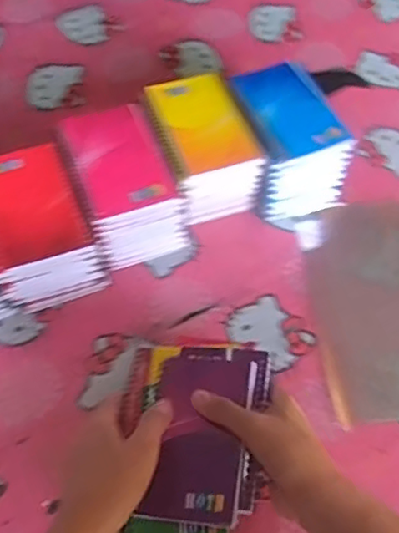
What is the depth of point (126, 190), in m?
0.59
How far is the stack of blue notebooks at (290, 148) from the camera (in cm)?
67.5
